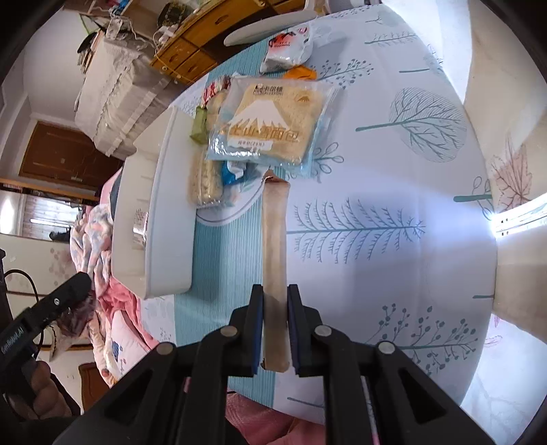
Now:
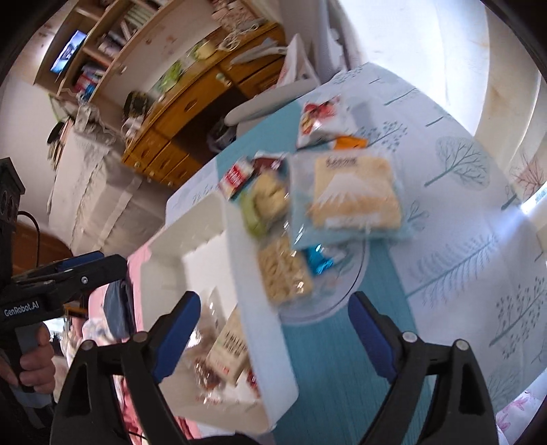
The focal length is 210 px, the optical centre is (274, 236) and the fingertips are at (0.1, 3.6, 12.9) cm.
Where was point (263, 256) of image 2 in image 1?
[197, 161]
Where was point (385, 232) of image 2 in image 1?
[283, 163]
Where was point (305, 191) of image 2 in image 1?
[231, 112]
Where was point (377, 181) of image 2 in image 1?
[292, 112]
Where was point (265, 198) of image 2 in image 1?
[214, 114]
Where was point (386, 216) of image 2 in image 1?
[286, 148]
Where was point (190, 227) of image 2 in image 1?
[161, 131]
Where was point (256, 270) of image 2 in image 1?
[186, 172]
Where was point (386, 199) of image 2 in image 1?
[290, 132]
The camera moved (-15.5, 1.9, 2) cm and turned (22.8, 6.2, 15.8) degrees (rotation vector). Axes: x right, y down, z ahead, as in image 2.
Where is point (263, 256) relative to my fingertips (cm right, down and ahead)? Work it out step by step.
Match in image 1: (197, 161)
Lens distortion: too large to triangulate
Estimated depth ≈ 28.1 cm
Right of the camera = (x - centre x) * depth / focal length = (263 - 274) * 28.1 / 210 = -1.5 cm
Down from the camera = (y - centre y) * depth / focal length = (256 - 236) * 28.1 / 210 = 2.7 cm
From the fingertips = (right, down, depth) - fingertips = (-1.5, 2.7, 28.1) - (0.1, 3.6, 12.9) = (-1.6, -0.9, 15.2) cm
Between the fingers? no
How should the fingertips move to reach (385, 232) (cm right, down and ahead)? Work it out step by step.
Match in image 1: (283, 163)
Lens distortion: too large to triangulate
Estimated depth ≈ 22.3 cm
Right of the camera ≈ 13.1 cm
Down from the camera ≈ -0.4 cm
From the fingertips = (right, down, depth) - fingertips = (13.1, -0.4, 22.3) - (0.1, 3.6, 12.9) = (13.0, -4.0, 9.4) cm
Between the fingers? no
